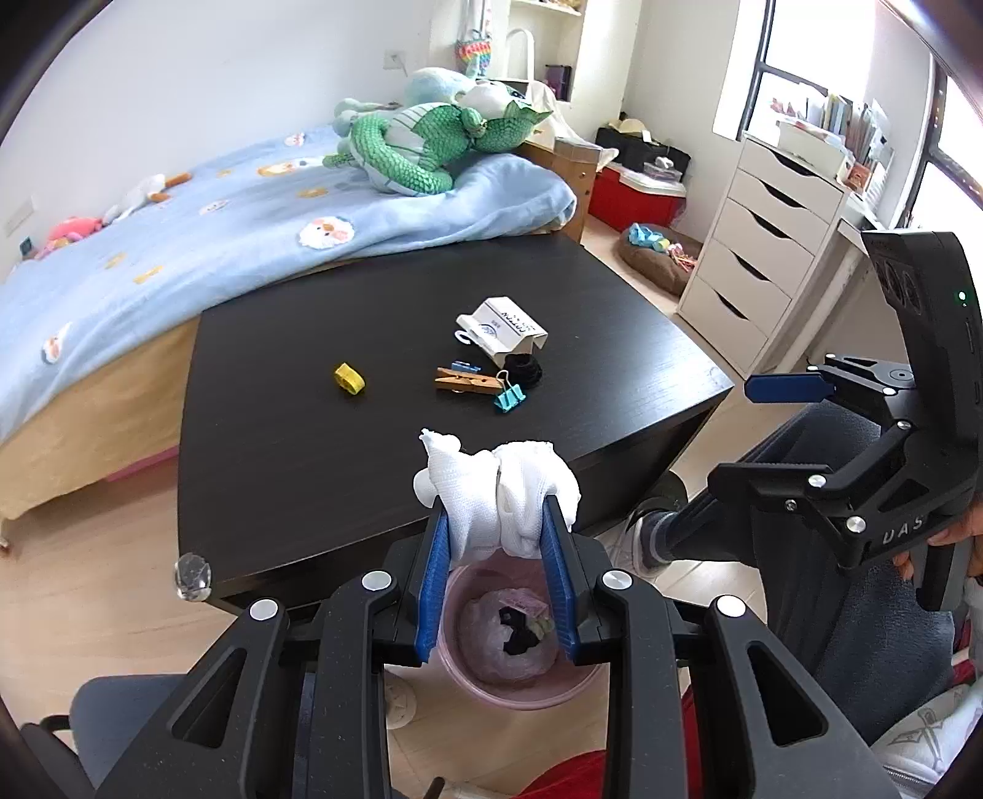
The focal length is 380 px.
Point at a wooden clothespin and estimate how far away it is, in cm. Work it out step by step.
Location: (448, 378)
Edge pixels: (436, 377), (502, 388)
Apparent size = sqrt((502 - 436)^2 + (388 - 377)^2) = 67 px
Physical size: about 6.0 cm
Distance from the camera = focal length * physical size / apparent size = 380 * 6.0 / 67 = 34.0 cm
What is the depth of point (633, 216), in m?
1.44
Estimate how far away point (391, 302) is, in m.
0.42
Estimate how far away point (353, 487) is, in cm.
27.2
